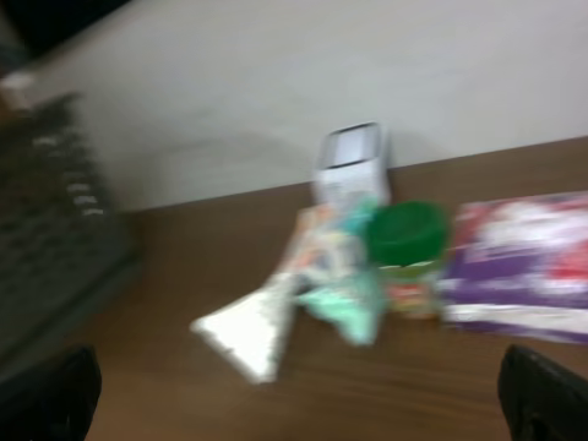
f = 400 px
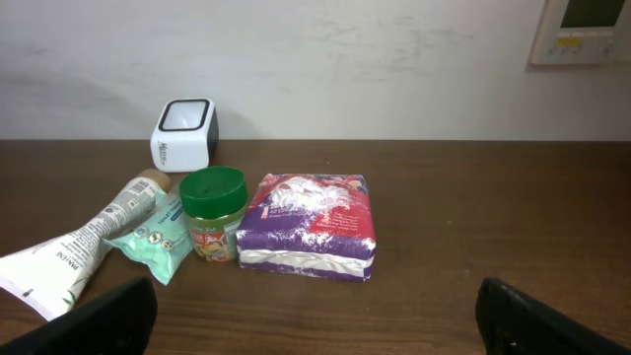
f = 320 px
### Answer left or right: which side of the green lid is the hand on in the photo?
Right

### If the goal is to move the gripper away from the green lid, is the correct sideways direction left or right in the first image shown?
Left

